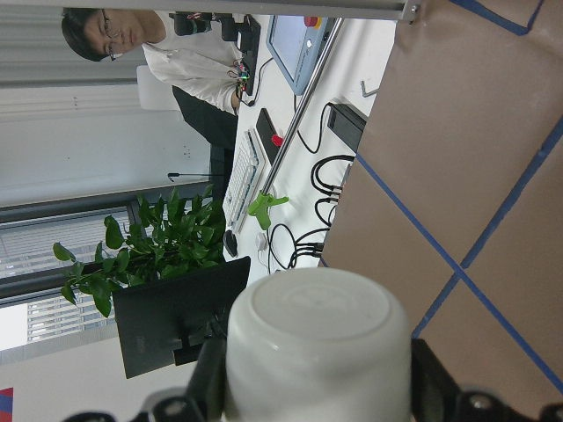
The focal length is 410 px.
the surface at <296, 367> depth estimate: 4in
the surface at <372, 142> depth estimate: 23in
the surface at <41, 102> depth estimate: 122in
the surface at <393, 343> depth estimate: 5in
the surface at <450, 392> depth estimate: 4in
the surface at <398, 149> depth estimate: 21in
